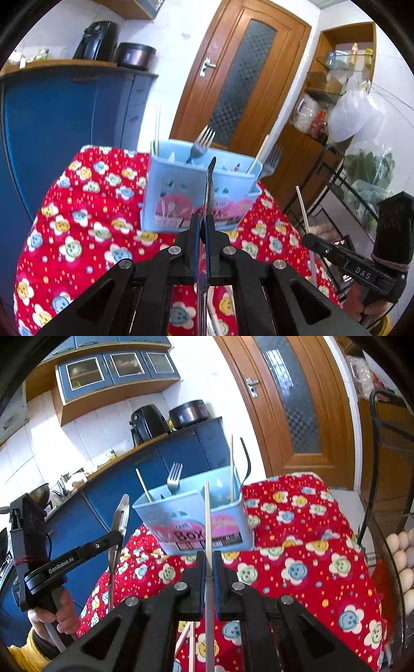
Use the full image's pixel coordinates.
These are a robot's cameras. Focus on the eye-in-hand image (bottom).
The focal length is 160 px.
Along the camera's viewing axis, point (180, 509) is 237 millimeters out.
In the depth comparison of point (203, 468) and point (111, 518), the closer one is point (111, 518).
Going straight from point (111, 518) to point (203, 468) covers 734 millimeters.
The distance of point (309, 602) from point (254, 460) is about 1411 millimeters.
